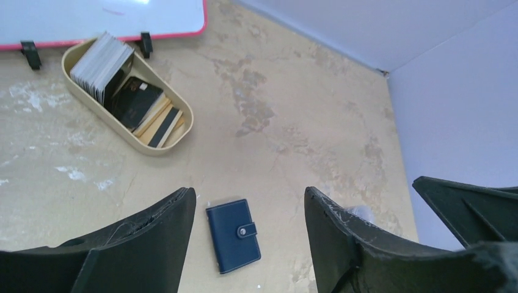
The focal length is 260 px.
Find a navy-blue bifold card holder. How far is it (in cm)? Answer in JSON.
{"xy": [233, 226], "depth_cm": 43.3}
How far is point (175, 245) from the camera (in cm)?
11.2
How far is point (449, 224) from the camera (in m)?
0.21
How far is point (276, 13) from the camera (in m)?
0.68
